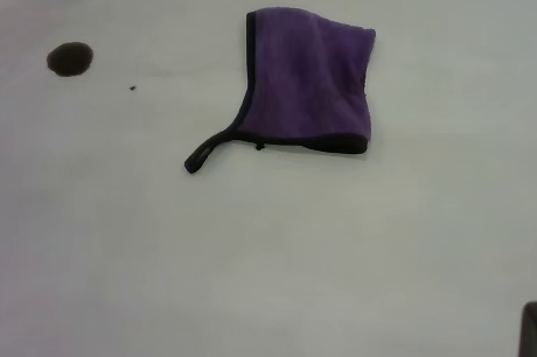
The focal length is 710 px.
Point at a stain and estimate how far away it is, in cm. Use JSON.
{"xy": [69, 61], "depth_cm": 58.5}
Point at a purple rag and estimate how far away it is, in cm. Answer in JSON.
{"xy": [305, 99], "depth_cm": 56.1}
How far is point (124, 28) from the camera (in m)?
0.605
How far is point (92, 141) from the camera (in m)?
0.545
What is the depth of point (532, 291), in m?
0.492
